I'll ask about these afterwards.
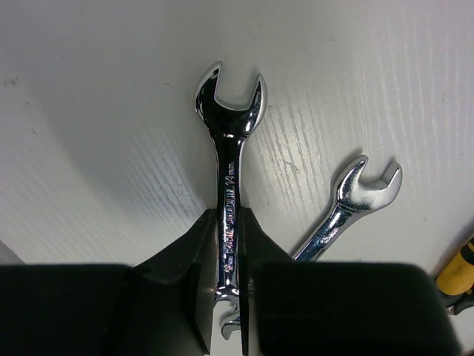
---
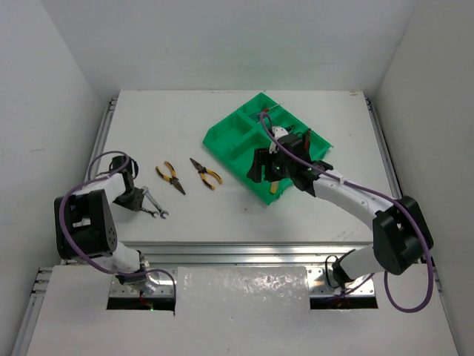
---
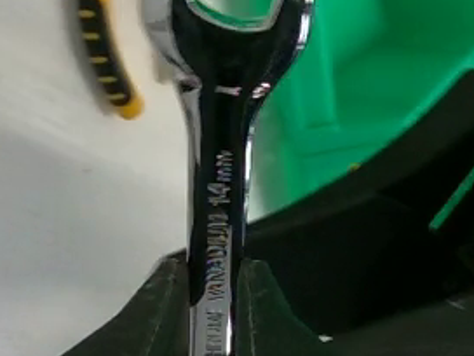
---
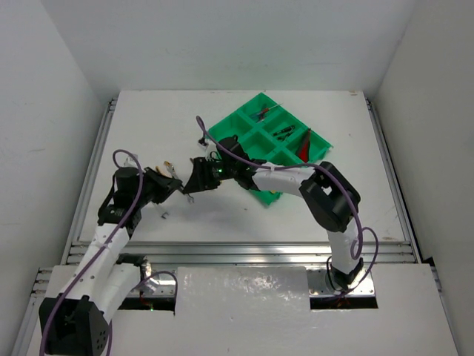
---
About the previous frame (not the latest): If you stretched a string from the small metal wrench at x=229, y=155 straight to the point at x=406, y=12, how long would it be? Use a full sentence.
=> The actual distance between the small metal wrench at x=229, y=155 and the point at x=406, y=12 is close to 396 mm.
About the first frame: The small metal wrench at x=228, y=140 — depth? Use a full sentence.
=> The distance between the lens and the small metal wrench at x=228, y=140 is 125 mm.
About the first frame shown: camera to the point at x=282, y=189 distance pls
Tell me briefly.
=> The depth at the point at x=282, y=189 is 146 mm.
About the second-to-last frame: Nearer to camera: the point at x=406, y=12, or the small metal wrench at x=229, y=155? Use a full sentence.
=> In the depth comparison of the point at x=406, y=12 and the small metal wrench at x=229, y=155, the closer one is the small metal wrench at x=229, y=155.
